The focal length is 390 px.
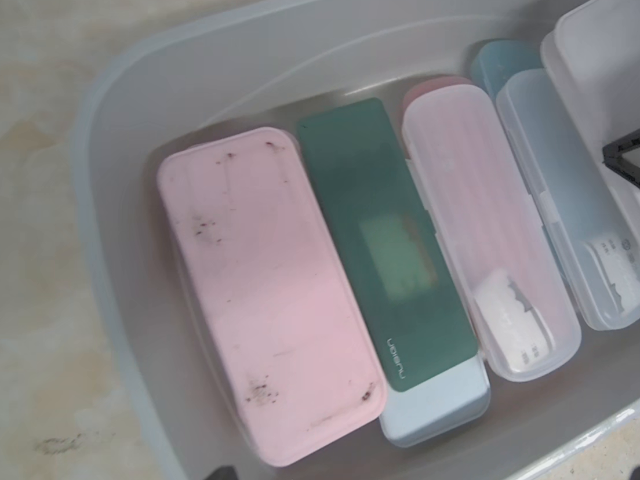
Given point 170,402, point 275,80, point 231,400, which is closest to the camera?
point 170,402

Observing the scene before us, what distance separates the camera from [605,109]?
0.249 m

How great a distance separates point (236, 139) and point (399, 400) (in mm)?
203

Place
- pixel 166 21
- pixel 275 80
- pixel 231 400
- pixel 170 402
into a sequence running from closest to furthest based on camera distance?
pixel 170 402
pixel 231 400
pixel 275 80
pixel 166 21

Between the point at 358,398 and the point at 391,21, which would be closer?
the point at 358,398

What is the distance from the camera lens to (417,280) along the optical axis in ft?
0.896

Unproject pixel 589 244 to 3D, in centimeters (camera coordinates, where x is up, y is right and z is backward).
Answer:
(-0.3, 22.5, -28.3)

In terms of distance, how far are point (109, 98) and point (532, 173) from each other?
0.300 metres

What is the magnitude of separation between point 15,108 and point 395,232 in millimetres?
302

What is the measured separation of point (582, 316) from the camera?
11.88 inches

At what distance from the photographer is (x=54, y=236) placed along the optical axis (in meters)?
0.345

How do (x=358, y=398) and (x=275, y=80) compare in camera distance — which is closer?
(x=358, y=398)

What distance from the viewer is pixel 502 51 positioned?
32.5cm

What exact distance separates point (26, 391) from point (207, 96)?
22.8cm

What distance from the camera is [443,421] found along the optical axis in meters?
0.270

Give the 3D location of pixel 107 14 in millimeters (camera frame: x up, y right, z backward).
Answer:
(170, -164, -375)

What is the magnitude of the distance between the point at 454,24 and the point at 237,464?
34.9cm

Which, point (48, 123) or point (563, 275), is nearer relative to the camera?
point (563, 275)

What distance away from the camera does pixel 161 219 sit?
302 mm

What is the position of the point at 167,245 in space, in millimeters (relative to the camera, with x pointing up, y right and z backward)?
(-4, -98, -299)

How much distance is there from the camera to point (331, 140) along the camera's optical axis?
0.291 m

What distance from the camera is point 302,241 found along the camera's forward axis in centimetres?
26.9

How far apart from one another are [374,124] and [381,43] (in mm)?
74
